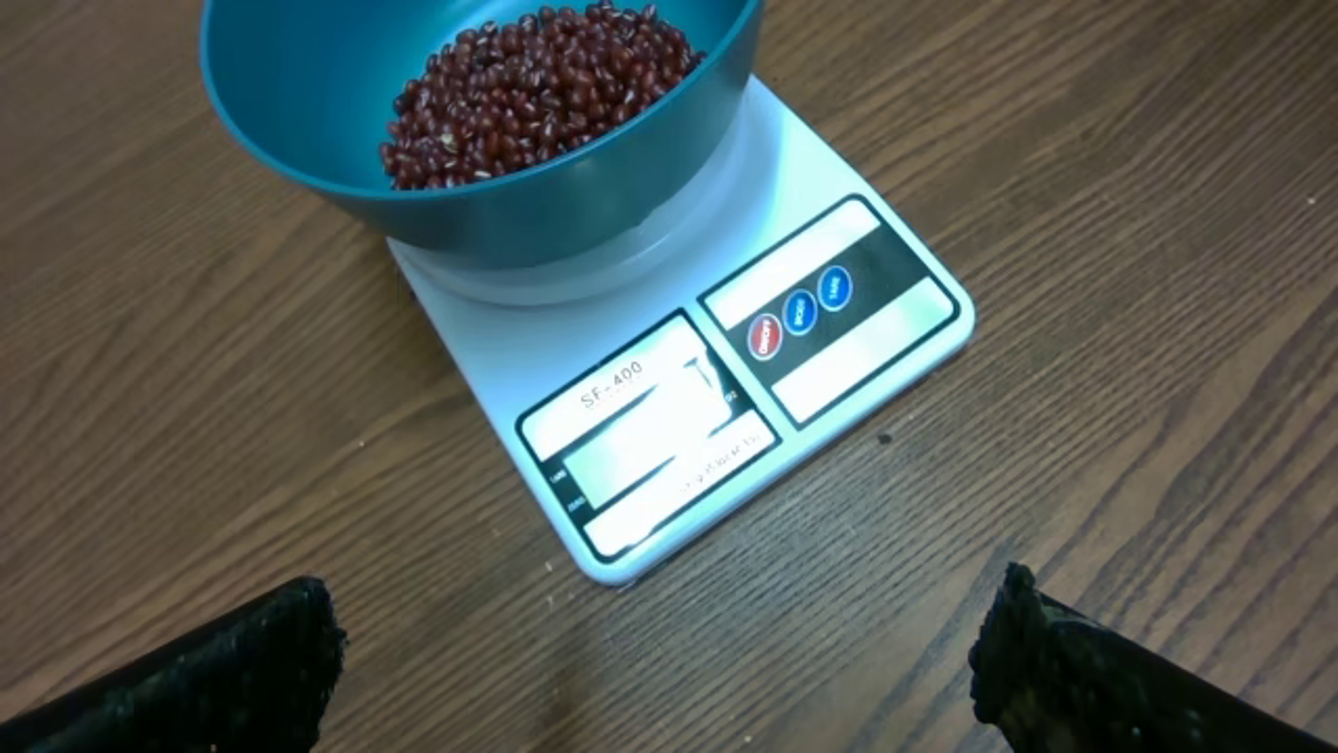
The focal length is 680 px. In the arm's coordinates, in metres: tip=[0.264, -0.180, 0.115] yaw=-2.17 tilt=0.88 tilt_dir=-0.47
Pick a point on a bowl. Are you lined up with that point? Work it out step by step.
Bowl: pixel (308, 61)
Where the gripper would land if lowered straight down: (728, 651)
Gap right in the picture ≈ -0.130 m
Gap up in the picture ≈ 0.180 m
Picture right, in the arm's axes = (cos(yaw), sin(yaw)) = (cos(-2.17), sin(-2.17)) = (-0.564, -0.826)
Picture up, in the arm's axes = (-sin(yaw), cos(yaw)) = (0.826, -0.564)
Move = gap right · picture right + gap up · picture up = -0.130 · (-0.564, -0.826) + 0.180 · (0.826, -0.564) = (0.222, 0.006) m
New position = tip + move = (0.264, -0.180) + (0.222, 0.006) = (0.486, -0.174) m
Distance to move = √(0.222² + 0.006²) = 0.222 m
Lined up (within 0.02 m)? 0.222 ≥ 0.02, so no
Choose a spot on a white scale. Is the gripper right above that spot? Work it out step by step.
White scale: pixel (676, 356)
Where the gripper would land if lowered straight down: (728, 651)
Gap right in the picture ≈ -0.013 m
Gap up in the picture ≈ 0.089 m
Picture right, in the arm's axes = (cos(yaw), sin(yaw)) = (cos(-2.17), sin(-2.17)) = (-0.564, -0.826)
Picture up, in the arm's axes = (-sin(yaw), cos(yaw)) = (0.826, -0.564)
Move = gap right · picture right + gap up · picture up = -0.013 · (-0.564, -0.826) + 0.089 · (0.826, -0.564) = (0.081, -0.039) m
New position = tip + move = (0.264, -0.180) + (0.081, -0.039) = (0.345, -0.219) m
Distance to move = √(0.081² + (-0.039)²) = 0.090 m
Lined up (within 0.02 m)? 0.090 ≥ 0.02, so no
